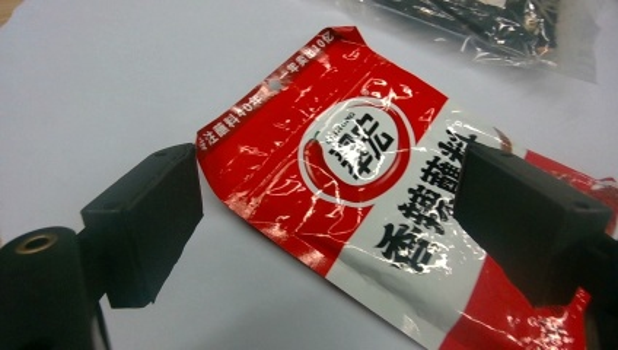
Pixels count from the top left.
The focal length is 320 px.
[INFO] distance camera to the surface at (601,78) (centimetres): 25.8
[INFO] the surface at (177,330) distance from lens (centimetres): 13.8
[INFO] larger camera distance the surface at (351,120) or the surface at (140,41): surface at (140,41)
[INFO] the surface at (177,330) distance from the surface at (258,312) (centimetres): 3.6
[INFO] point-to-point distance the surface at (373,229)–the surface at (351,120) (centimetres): 7.5
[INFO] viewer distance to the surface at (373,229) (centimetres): 16.2
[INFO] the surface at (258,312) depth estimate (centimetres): 14.5
